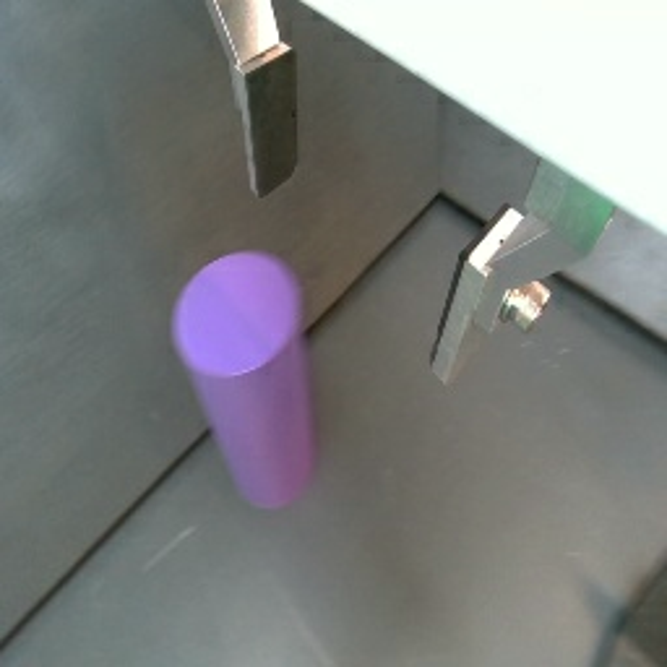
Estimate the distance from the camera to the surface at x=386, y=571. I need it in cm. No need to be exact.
Roughly 21cm.
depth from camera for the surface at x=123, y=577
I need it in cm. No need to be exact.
It's roughly 21cm from the lens.
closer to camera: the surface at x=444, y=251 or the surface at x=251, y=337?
The surface at x=251, y=337 is nearer the lens.
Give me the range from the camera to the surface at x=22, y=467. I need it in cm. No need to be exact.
20cm or so.
